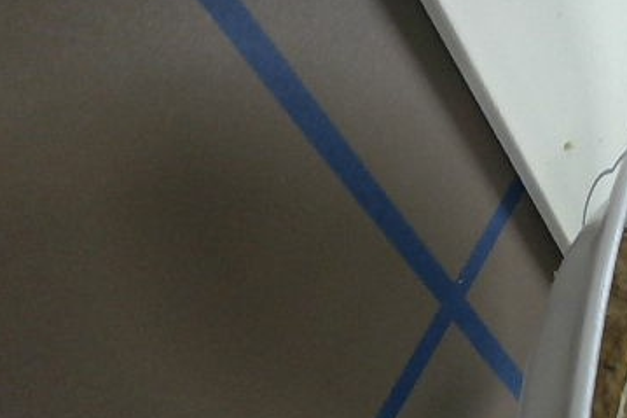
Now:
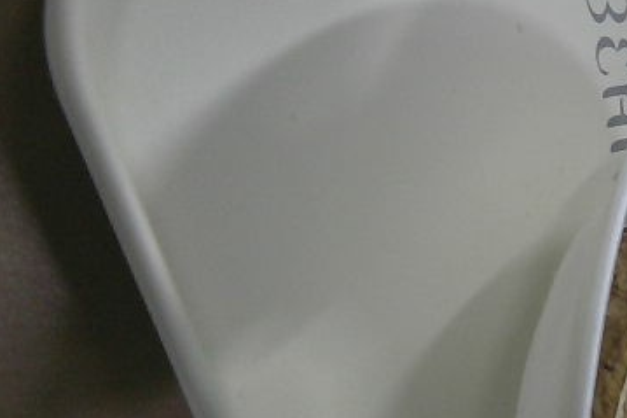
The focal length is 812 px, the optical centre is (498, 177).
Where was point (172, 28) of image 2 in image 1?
out of view
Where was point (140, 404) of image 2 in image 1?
out of view
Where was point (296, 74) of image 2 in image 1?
out of view
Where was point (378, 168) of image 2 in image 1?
out of view
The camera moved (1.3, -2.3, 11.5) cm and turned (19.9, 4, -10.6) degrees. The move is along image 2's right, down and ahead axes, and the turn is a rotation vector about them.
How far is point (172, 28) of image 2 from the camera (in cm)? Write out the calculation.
Match in image 1: out of view, so can't triangulate
Depth by eye ≈ 15.2 cm
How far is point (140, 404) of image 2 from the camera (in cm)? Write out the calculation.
Match in image 1: out of view, so can't triangulate
Depth by eye ≈ 15.3 cm
